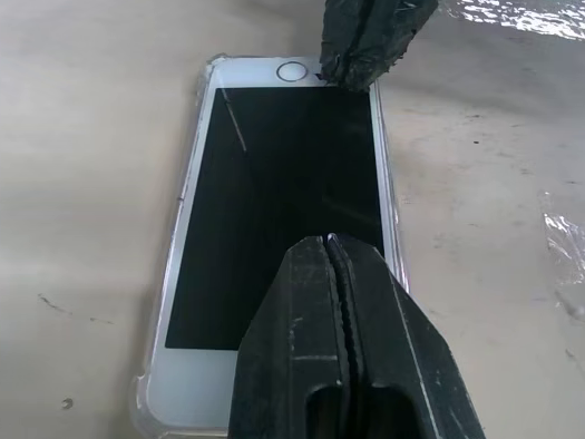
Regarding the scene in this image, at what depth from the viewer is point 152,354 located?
0.099m

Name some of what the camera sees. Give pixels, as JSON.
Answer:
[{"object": "white smartphone", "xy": [274, 187]}]

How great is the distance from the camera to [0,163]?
0.127 meters

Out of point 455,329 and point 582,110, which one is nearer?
point 455,329

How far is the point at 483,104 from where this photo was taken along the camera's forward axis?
0.162m

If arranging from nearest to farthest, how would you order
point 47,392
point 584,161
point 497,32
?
point 47,392 → point 584,161 → point 497,32

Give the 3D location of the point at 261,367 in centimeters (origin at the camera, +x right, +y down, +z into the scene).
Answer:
(-0.4, 2.0, 6.0)

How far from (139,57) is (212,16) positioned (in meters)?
0.038

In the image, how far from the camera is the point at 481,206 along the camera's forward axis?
0.441 ft

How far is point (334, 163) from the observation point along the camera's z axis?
13.1 centimetres

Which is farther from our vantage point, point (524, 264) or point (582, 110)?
point (582, 110)

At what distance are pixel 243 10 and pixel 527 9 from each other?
5.13 inches

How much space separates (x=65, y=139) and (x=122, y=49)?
4.7cm

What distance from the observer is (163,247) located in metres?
0.115

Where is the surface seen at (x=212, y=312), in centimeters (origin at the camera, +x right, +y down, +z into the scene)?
(-1.9, 2.2, 10.5)

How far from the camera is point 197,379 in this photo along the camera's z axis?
9.5 cm

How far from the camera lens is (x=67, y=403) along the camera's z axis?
91 mm
